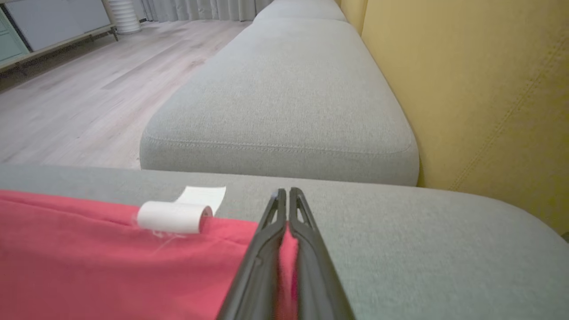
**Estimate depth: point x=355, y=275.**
182 millimeters.

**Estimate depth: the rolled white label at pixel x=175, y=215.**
173 millimeters.

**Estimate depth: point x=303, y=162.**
382 millimeters.

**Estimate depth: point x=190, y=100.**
456 millimeters.

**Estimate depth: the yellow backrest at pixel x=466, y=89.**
326 millimeters.

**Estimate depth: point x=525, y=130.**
269 millimeters.

